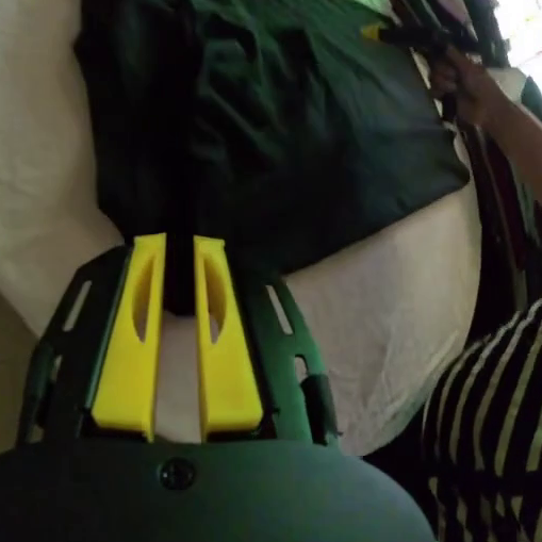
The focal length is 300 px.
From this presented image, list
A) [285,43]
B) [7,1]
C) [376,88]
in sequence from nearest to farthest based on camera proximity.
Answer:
[7,1] < [285,43] < [376,88]

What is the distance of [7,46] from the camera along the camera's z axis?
12.3cm

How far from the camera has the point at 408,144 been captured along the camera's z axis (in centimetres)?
44.9

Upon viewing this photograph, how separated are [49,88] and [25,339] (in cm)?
81.9

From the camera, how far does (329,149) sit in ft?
0.99

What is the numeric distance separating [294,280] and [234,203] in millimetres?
93

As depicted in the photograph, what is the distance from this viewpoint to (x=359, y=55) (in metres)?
0.42

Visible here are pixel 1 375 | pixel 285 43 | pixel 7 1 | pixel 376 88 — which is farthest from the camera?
pixel 1 375

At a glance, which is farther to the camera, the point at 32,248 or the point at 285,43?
the point at 285,43

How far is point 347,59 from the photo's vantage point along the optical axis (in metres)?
0.39

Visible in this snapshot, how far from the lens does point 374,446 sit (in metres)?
0.35

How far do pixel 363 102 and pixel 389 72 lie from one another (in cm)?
17.7

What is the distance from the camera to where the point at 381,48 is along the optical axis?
49.0 cm

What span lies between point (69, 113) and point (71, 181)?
5.5cm

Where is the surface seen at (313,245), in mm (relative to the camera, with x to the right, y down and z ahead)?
(39, -23, 276)

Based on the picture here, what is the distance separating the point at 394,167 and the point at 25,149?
0.43m

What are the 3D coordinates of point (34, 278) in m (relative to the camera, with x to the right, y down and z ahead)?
(-0.142, 0.008, 0.143)

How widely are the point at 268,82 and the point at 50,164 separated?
0.22m

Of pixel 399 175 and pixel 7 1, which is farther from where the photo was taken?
pixel 399 175

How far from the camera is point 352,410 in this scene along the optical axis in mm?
318

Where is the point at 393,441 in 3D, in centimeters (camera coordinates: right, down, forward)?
(18.6, 23.6, 38.3)

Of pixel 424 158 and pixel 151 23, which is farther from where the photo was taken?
pixel 424 158

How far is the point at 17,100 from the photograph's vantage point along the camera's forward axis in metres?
0.13
